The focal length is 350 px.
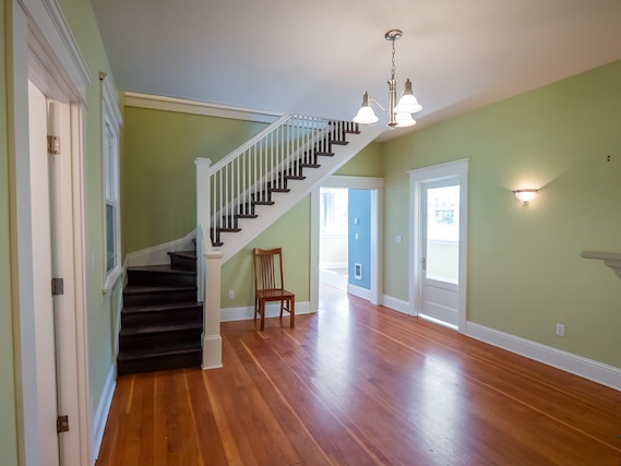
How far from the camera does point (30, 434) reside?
0.97 m

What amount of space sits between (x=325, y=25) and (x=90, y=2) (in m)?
1.47

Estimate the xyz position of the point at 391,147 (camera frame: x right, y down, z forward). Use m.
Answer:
(1.32, -1.40, 5.78)

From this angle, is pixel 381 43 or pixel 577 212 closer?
pixel 381 43

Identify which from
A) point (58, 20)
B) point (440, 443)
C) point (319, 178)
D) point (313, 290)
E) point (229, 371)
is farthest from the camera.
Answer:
point (313, 290)

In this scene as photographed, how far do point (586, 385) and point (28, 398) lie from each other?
157 inches

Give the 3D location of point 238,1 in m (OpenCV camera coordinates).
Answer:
(-0.44, -1.41, 2.10)

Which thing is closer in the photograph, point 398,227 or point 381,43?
point 381,43

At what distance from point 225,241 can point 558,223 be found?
11.4 feet

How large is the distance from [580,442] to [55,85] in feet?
11.9

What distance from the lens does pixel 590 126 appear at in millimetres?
3242

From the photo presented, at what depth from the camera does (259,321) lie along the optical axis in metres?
4.93

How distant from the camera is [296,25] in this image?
7.73 feet

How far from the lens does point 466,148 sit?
4.44m

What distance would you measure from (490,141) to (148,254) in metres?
4.50

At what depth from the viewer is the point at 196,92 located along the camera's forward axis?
3556 mm

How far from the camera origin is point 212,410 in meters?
2.58

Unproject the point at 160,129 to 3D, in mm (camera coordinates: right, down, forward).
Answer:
(-2017, -1394, 4585)

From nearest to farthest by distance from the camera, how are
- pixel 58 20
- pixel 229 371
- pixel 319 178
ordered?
1. pixel 58 20
2. pixel 229 371
3. pixel 319 178

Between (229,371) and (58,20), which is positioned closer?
(58,20)

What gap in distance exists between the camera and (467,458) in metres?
2.13

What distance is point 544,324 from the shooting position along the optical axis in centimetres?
364

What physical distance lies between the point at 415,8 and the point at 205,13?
1328 mm
